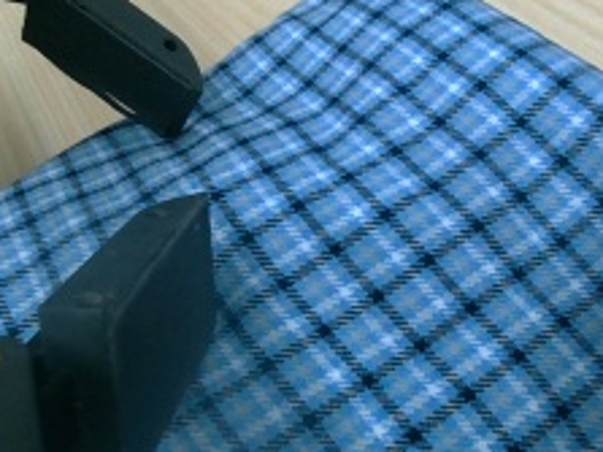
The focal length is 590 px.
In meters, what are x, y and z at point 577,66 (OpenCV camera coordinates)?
(0.053, -0.031, 0.106)

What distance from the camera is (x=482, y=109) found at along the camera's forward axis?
0.351 ft

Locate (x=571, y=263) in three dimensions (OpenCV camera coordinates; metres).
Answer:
(0.044, 0.006, 0.092)

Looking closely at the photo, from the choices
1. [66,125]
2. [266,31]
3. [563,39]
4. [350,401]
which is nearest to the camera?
[350,401]

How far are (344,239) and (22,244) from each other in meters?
0.063

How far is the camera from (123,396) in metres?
0.064

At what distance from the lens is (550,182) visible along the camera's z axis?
9.8 centimetres

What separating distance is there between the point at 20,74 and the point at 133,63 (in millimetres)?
116

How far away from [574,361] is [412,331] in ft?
0.082

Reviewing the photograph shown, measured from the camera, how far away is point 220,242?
0.104 m

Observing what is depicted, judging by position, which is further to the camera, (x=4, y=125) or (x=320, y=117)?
(x=4, y=125)

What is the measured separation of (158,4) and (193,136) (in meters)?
0.115

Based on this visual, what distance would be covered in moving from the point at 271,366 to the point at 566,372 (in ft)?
0.151

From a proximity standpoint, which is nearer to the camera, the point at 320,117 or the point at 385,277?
the point at 385,277

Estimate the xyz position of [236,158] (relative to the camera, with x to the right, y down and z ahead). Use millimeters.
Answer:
(-12, -14, 118)

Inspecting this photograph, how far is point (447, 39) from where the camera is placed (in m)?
0.117

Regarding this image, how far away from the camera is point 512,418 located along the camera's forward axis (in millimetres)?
87

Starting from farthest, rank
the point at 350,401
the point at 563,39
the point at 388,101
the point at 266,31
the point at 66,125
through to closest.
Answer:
the point at 66,125 → the point at 563,39 → the point at 266,31 → the point at 388,101 → the point at 350,401

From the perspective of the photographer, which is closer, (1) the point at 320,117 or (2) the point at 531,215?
(2) the point at 531,215

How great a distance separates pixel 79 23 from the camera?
0.123 meters

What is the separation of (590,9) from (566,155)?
0.100 meters

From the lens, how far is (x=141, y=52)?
123 mm

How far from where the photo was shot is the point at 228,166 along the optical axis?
0.116 meters
